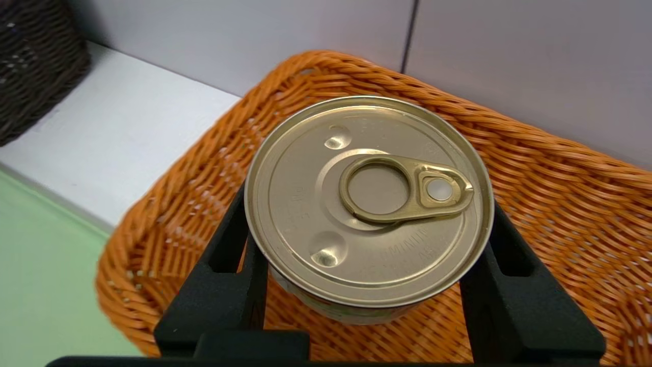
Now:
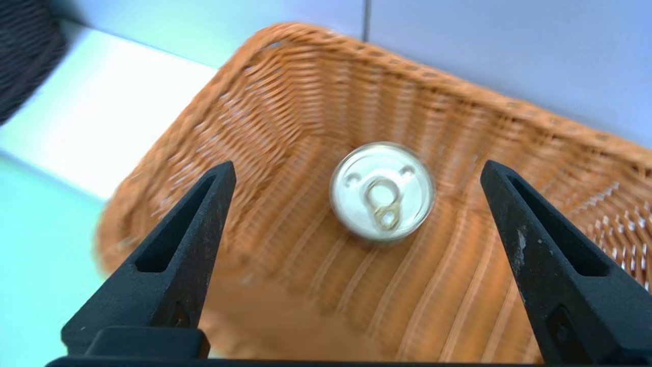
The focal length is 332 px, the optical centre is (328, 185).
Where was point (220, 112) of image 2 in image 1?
[247, 136]
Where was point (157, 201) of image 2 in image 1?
[172, 228]
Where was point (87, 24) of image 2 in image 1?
[113, 47]
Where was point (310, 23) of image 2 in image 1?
[347, 52]
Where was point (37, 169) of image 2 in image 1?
[43, 188]
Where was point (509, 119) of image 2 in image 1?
[558, 158]
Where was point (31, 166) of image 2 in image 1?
[38, 184]
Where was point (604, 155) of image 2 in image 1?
out of view
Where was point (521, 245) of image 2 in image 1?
on the gripper
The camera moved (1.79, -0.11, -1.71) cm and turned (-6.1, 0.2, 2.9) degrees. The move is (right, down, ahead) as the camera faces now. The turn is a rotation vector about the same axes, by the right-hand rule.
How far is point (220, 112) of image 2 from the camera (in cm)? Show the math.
Match in image 1: (247, 136)
Lens distortion: small
Without the rotation = (247, 136) rotated by (6.1, -0.2, -2.9) degrees = (241, 103)
Shift in x = 241 - 220 = 21 px
Pixels from centre = 241 - 328 = -87 px
Depth = (focal length * move right - pixels from centre * move ahead) / shift = (332 * 1.79 - (-87) * (-1.71)) / 21 = (594.28 - 148.77) / 21 = 445.51 / 21 = 21.2 cm
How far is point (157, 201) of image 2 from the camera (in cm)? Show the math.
Match in image 1: (172, 228)
Lens distortion: small
Without the rotation = (172, 228) rotated by (6.1, -0.2, -2.9) degrees = (174, 200)
Shift in x = 174 - 157 = 17 px
Pixels from centre = 174 - 328 = -154 px
Depth = (focal length * move right - pixels from centre * move ahead) / shift = (332 * 1.79 - (-154) * (-1.71)) / 17 = (594.28 - 263.34) / 17 = 330.94 / 17 = 19.5 cm
